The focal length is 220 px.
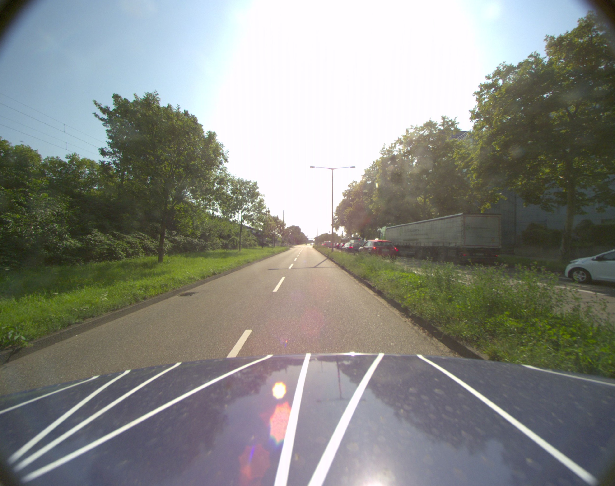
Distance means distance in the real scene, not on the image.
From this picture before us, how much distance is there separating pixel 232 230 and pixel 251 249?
13.4ft

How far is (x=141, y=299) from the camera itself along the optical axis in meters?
5.69

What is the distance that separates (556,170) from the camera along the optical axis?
13.7 m

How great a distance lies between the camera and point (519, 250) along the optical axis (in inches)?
956

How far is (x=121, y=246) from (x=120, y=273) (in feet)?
16.4

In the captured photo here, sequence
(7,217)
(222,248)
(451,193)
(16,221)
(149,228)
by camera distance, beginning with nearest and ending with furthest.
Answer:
1. (7,217)
2. (16,221)
3. (149,228)
4. (451,193)
5. (222,248)

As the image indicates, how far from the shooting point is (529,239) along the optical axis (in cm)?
2358

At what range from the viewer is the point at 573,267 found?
8379 mm

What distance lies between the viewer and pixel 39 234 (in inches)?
363

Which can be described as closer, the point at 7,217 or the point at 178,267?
the point at 7,217

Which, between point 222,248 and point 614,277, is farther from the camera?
point 222,248

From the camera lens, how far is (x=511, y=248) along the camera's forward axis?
85.4 ft

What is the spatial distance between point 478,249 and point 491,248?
2.63ft

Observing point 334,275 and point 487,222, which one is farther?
point 487,222

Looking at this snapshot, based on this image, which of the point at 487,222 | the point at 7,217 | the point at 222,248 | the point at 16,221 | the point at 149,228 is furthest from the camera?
the point at 222,248

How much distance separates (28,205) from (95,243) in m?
3.26

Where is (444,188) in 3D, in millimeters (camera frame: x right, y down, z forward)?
(13156, -5526, 20996)

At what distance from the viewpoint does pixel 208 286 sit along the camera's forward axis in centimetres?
866

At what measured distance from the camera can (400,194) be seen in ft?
92.4

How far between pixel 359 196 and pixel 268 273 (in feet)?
114

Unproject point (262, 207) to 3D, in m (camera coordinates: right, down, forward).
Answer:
(-5.76, -4.76, 26.79)

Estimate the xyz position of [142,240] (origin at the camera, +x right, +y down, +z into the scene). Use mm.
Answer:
(-12266, -361, 15939)

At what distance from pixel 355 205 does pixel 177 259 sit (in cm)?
3439
